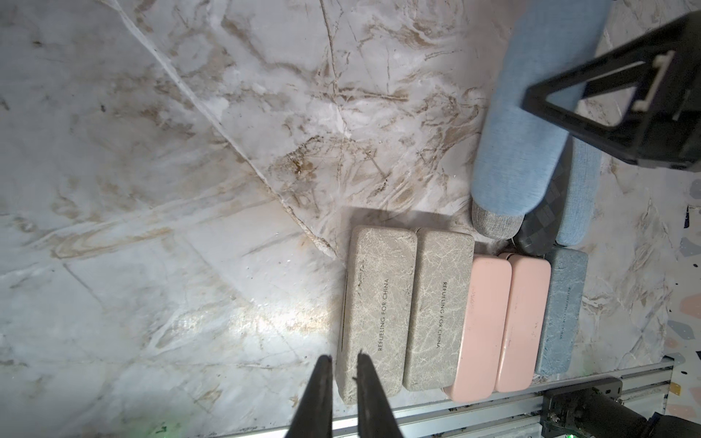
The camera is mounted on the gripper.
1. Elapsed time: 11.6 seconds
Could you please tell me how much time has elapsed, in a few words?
11.6 seconds
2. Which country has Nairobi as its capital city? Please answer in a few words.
Kenya
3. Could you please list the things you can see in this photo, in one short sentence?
There are grey, pink and blue cases, blue and dark rounded items, black gripper parts and metal rails on a marble-patterned surface.
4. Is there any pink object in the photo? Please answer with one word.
Yes
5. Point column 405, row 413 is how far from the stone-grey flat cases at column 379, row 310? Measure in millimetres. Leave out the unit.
154
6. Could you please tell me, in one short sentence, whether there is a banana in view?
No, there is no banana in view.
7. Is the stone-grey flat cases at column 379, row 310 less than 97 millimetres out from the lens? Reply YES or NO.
NO.
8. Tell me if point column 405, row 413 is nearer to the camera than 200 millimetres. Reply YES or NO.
NO.
